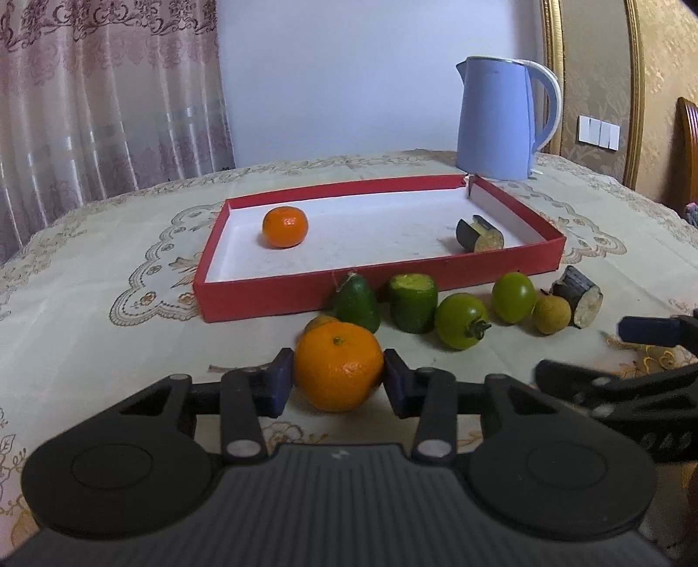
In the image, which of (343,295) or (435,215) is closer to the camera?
(343,295)

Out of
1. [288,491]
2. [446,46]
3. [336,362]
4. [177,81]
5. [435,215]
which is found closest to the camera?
[288,491]

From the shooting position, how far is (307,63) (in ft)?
3.398

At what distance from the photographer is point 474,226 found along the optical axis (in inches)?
10.81

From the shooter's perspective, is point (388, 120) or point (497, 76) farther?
point (388, 120)

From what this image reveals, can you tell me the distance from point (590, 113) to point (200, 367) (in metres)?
1.217

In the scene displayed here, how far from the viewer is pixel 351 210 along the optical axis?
0.385 metres

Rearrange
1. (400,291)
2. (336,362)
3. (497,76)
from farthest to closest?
1. (497,76)
2. (400,291)
3. (336,362)

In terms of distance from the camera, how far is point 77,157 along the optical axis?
2.096 feet

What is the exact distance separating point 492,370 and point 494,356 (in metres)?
0.012

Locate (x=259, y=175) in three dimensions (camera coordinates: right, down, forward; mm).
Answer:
(-149, -185, 565)

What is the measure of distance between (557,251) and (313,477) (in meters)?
0.289

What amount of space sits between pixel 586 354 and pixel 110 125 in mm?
1155

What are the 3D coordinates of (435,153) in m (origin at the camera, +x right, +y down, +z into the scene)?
(0.213, -0.277, 0.673)

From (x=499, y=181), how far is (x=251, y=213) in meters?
0.422

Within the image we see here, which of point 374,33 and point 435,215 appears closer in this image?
point 435,215

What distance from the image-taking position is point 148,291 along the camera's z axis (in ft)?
0.876

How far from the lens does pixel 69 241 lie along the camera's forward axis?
1.323 ft

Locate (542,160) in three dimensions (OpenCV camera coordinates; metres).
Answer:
(0.518, -0.297, 0.677)

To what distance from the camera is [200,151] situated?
1186 millimetres

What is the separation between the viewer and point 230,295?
214 mm

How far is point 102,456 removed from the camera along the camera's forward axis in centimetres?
4.7

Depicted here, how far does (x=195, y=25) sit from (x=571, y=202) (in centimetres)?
141.8
